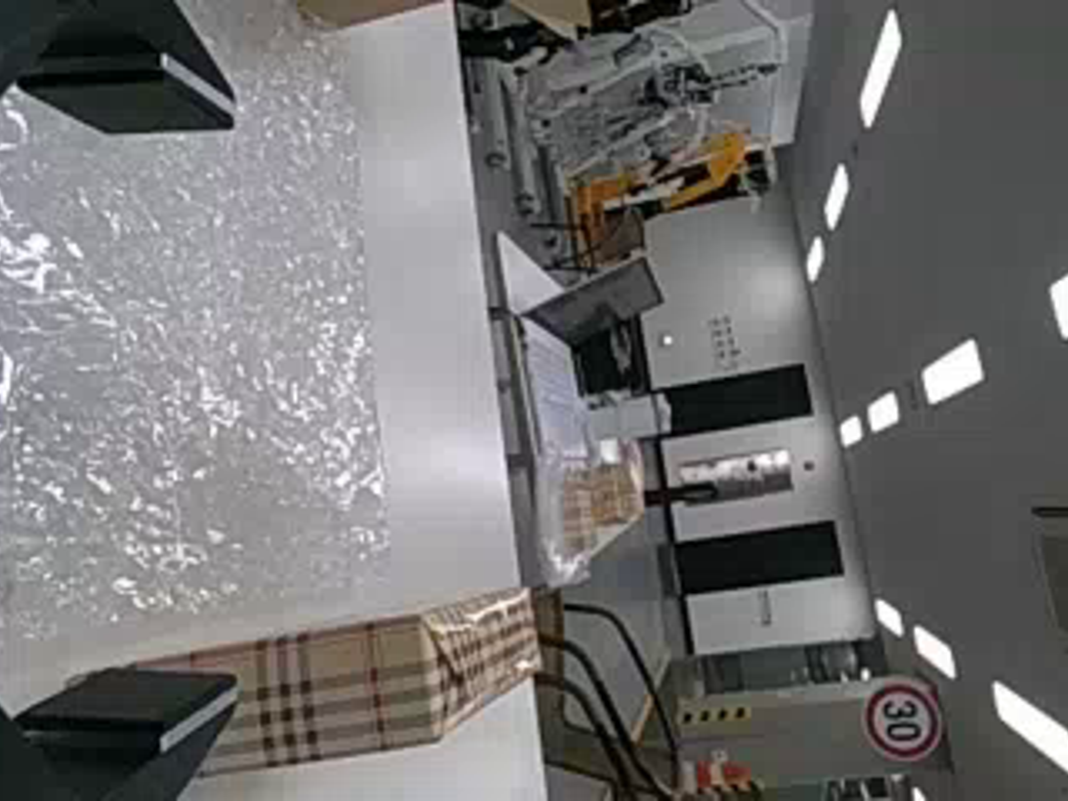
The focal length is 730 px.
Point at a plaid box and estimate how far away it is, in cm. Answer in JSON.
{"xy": [368, 689], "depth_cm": 17.8}
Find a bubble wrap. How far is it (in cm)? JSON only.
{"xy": [185, 482], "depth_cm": 23.6}
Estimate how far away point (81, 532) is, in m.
0.196
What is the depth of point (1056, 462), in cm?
387.3
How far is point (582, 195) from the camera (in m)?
6.776
